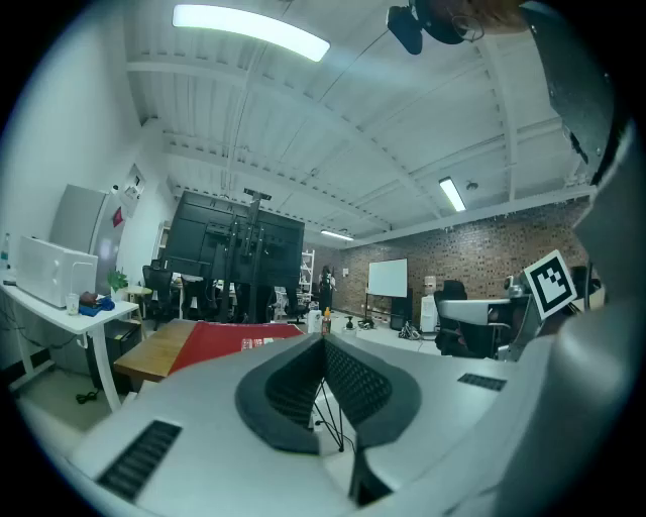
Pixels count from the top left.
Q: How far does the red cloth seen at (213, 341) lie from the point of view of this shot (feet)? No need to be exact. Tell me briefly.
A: Its depth is about 2 feet.
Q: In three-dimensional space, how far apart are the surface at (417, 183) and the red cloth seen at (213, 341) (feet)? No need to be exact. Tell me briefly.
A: I'd say 12 feet.
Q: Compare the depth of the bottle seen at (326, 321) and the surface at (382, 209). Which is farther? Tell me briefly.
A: The surface at (382, 209) is farther.
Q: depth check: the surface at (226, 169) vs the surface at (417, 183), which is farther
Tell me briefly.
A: That would be the surface at (417, 183).
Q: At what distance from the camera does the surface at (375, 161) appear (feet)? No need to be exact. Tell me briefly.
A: Close to 7 feet.
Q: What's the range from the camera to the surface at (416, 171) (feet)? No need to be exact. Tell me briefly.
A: 8 feet, roughly.
